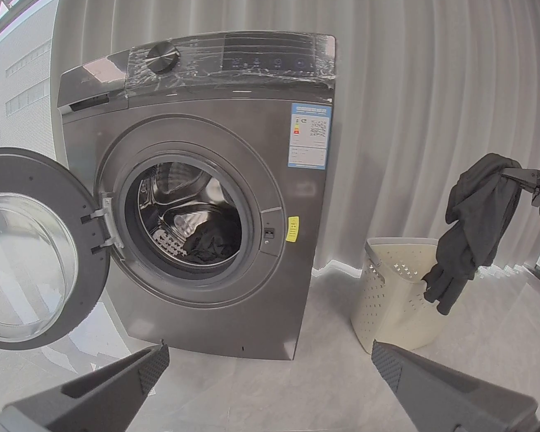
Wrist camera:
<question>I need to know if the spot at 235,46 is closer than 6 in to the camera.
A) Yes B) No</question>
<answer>B</answer>
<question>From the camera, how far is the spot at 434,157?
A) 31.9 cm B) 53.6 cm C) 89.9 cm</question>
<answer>C</answer>
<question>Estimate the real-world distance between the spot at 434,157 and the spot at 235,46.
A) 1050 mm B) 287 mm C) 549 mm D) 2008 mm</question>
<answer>A</answer>
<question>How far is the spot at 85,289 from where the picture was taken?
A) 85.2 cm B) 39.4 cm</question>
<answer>B</answer>
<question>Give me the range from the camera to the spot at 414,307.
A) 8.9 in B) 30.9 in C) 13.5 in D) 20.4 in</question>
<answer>D</answer>
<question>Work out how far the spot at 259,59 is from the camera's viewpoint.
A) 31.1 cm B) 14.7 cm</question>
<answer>A</answer>
